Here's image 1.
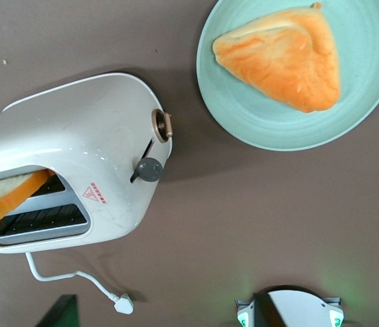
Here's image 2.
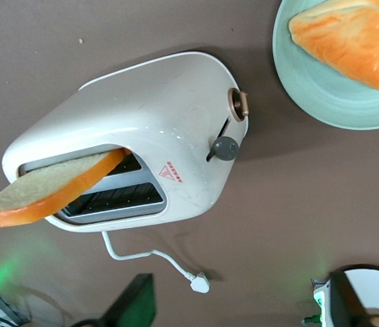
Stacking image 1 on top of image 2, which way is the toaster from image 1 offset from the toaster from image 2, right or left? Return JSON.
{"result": "left"}

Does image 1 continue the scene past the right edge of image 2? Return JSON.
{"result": "yes"}

